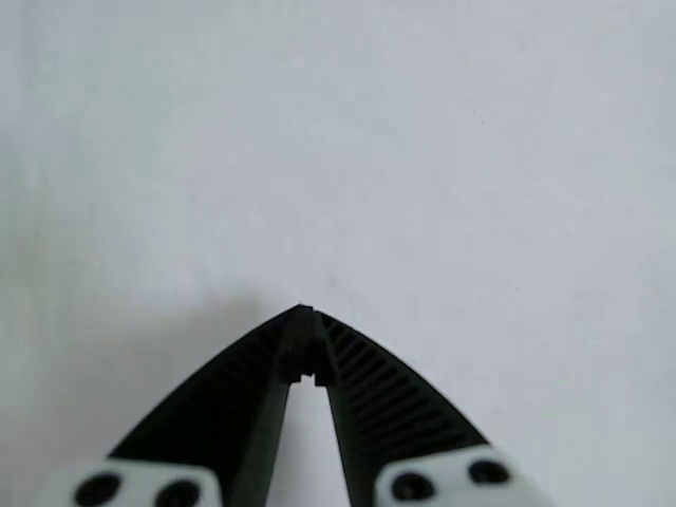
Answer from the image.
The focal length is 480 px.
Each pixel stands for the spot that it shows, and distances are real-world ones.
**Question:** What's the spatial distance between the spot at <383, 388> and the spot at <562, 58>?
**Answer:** 12.9 centimeters

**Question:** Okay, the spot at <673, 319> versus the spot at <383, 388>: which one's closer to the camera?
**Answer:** The spot at <383, 388>

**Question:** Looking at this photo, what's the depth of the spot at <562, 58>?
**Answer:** 16.1 centimeters

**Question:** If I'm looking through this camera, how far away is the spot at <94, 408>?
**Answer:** 14.8 centimeters

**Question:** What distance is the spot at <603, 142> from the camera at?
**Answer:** 15.3 centimeters

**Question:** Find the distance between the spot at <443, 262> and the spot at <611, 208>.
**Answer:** 5.4 centimeters

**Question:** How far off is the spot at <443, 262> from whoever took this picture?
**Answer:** 14.8 centimeters

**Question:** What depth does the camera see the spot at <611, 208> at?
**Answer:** 14.8 centimeters

